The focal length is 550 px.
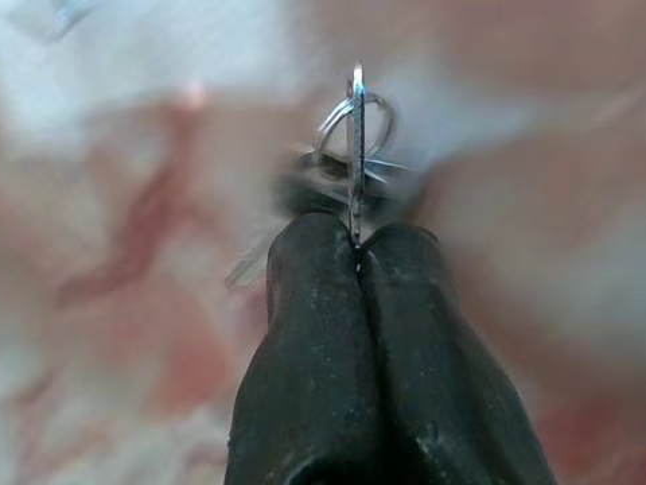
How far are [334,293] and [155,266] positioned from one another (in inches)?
5.27

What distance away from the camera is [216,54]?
0.16 metres

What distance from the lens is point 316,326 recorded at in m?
0.07

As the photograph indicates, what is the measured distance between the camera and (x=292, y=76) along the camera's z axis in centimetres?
14.7

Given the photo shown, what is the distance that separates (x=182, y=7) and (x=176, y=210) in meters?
0.06

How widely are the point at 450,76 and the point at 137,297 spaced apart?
135 millimetres

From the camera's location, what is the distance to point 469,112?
0.13 m

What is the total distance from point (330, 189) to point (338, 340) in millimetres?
85

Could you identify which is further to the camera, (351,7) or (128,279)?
(128,279)

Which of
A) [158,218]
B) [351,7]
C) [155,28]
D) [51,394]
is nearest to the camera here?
[351,7]

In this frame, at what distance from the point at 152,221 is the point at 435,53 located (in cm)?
10.7

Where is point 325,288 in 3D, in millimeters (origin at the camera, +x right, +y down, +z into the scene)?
(0, 6, 72)

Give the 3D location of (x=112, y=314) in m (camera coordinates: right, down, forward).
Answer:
(-0.081, 0.028, 0.210)

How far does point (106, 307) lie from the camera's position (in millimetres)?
209

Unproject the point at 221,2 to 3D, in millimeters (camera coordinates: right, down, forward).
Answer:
(-28, -67, 150)

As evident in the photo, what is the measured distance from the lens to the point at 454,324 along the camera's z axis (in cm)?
6.6

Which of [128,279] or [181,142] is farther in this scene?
[128,279]

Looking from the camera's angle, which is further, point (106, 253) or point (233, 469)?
point (106, 253)

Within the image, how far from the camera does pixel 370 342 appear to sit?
6.6 centimetres

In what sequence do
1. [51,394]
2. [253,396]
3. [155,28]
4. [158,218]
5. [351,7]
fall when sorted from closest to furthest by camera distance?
[253,396] < [351,7] < [155,28] < [158,218] < [51,394]

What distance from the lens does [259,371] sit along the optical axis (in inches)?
2.44

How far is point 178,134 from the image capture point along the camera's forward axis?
170 mm

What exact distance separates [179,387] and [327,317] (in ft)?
0.54
